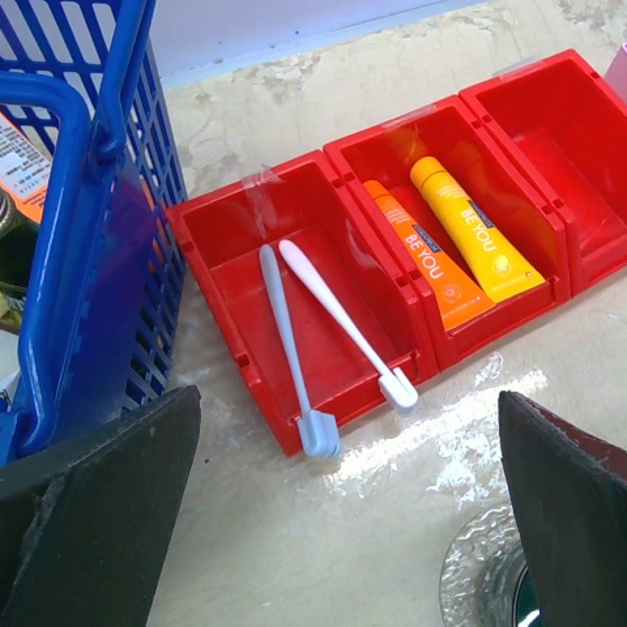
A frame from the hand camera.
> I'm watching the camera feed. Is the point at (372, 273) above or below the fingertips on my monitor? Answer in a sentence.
In the frame, the point at (372, 273) is above the fingertips.
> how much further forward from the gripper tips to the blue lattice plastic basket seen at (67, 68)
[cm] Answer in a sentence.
It's 23.8 cm.
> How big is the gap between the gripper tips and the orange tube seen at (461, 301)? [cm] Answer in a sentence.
It's 23.0 cm.
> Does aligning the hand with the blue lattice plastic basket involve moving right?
no
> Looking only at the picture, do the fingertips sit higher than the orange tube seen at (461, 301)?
No.
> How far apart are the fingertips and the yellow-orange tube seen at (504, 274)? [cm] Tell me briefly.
Approximately 25.6 cm.
